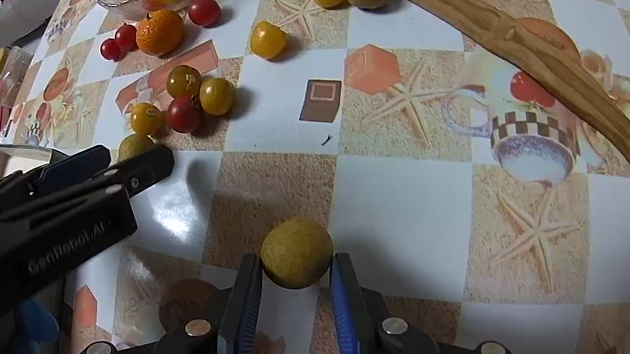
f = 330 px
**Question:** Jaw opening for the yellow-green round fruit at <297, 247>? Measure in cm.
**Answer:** About 2.7 cm

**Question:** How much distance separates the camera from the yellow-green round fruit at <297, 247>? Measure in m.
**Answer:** About 0.113 m

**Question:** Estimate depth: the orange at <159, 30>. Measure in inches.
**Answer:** About 7.9 in

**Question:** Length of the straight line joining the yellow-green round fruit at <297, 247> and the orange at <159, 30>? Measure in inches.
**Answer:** About 7.2 in

